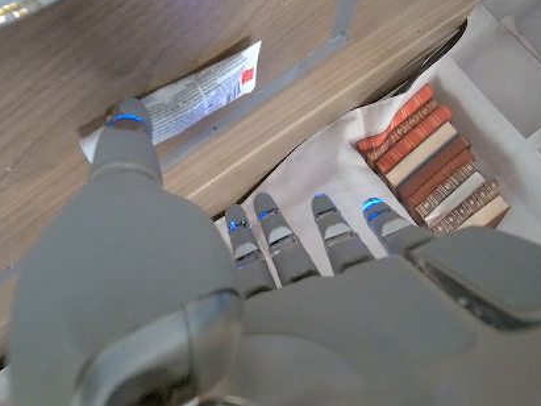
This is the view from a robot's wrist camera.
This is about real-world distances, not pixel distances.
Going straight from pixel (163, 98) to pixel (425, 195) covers 39.0 centimetres.
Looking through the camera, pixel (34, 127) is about 13.7 centimetres away.
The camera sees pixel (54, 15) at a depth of 10.5 centimetres.
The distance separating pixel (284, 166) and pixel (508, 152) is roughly 30.4 centimetres.
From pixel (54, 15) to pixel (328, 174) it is 35.5 centimetres.
